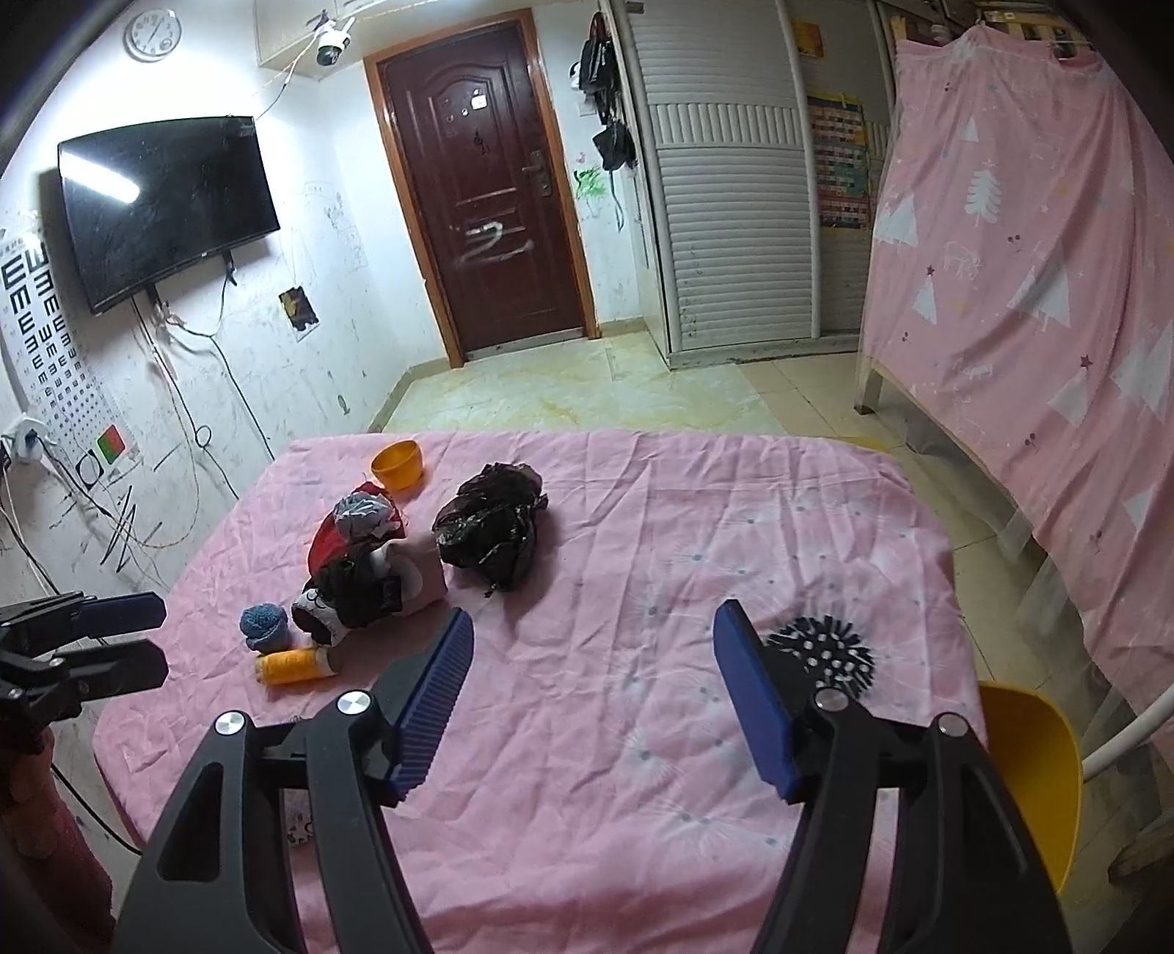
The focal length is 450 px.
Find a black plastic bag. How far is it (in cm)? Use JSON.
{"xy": [486, 531], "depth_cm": 22.6}
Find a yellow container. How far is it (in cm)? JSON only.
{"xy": [397, 465], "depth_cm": 32.8}
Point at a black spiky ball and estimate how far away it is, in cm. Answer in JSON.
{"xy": [833, 654], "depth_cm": 17.0}
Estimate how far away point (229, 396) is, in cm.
106.0
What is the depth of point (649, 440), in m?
0.298
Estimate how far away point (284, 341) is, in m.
1.363
